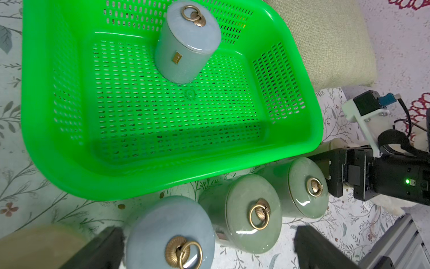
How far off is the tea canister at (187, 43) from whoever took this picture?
~240 mm

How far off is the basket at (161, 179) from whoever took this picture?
~169 mm

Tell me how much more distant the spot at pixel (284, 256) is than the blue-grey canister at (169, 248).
~167 mm

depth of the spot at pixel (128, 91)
~272 mm

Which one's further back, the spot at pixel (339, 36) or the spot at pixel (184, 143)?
The spot at pixel (339, 36)

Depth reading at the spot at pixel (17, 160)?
~200 mm

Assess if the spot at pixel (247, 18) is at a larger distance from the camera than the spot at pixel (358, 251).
No

